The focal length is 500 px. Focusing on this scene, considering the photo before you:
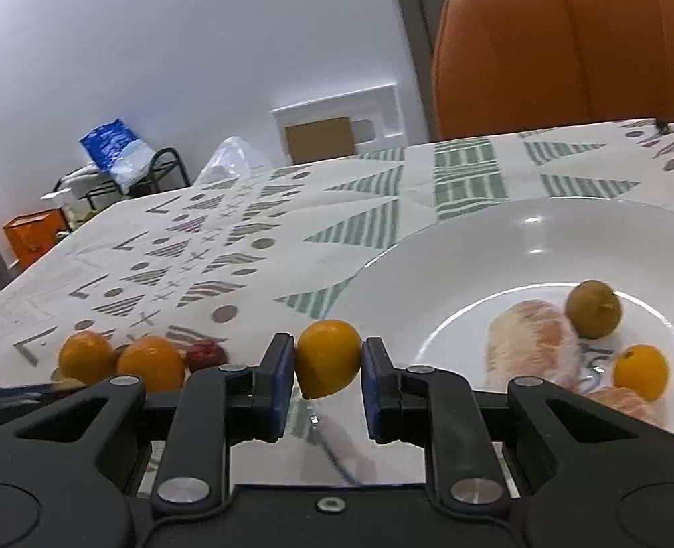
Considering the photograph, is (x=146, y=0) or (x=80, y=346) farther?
(x=146, y=0)

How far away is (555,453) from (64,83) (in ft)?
7.868

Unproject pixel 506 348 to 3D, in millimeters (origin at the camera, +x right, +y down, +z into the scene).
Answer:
(76, 34, 214)

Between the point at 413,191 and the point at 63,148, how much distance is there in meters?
2.249

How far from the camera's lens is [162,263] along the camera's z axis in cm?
42.8

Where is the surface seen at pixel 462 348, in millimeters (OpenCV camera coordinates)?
(62, 38, 242)

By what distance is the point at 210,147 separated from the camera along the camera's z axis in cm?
192.9

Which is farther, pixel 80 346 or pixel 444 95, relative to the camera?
pixel 444 95

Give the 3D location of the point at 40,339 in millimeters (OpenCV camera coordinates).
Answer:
(-243, 59, 358)

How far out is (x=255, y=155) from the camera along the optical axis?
5.798ft

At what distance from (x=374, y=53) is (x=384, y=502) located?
1722 mm

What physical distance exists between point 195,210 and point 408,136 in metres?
1.333

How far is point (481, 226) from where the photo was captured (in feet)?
0.905

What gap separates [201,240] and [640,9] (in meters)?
0.693

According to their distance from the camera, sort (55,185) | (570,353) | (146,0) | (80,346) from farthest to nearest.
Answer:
(55,185), (146,0), (80,346), (570,353)

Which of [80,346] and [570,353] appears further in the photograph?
[80,346]

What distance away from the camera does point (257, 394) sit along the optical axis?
0.323 ft

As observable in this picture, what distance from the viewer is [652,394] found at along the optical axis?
166 millimetres

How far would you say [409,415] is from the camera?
0.315 ft

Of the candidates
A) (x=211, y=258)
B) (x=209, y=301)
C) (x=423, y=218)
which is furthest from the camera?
(x=211, y=258)

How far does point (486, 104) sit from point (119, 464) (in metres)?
0.661

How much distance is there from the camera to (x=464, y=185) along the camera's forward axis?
1.272ft

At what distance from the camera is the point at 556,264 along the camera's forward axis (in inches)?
10.10
